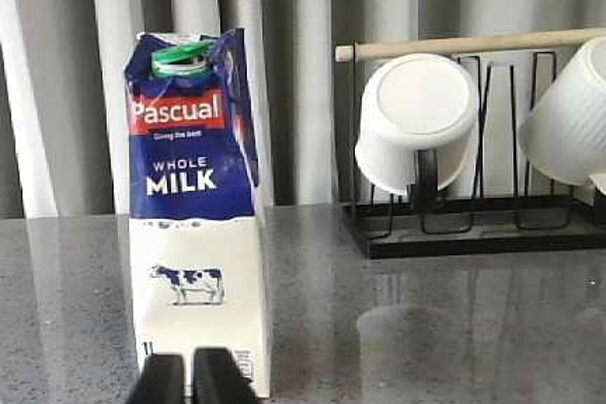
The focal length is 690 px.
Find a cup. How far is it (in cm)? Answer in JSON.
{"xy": [584, 135], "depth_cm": 54.4}
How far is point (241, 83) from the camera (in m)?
0.385
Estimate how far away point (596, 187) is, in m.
0.574
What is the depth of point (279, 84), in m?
0.772
